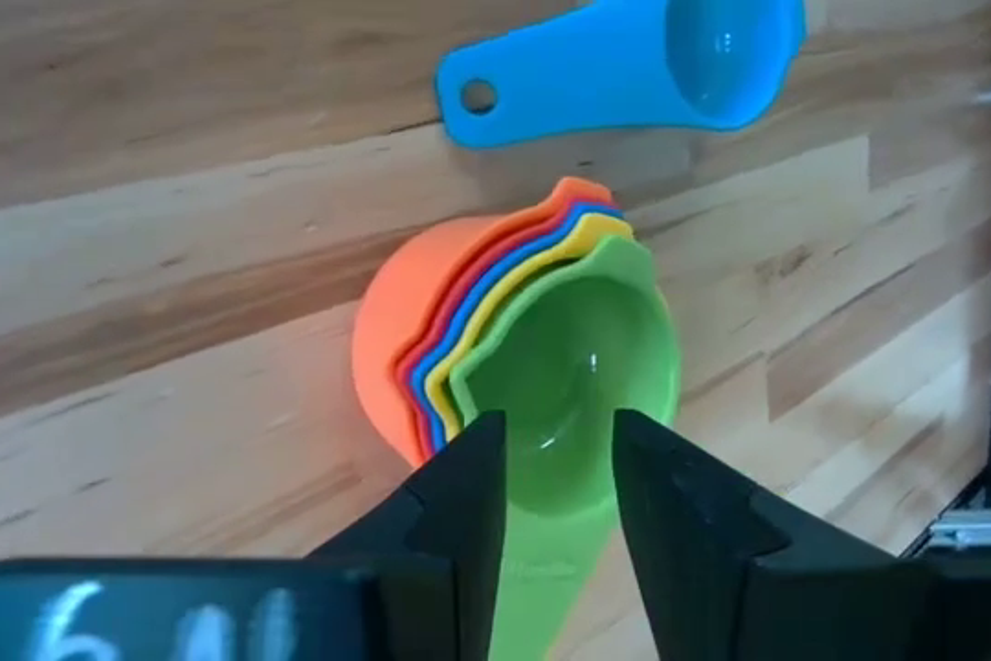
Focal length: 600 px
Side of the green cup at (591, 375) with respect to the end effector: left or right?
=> right
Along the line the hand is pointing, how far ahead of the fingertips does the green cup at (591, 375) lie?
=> about 5.8 centimetres
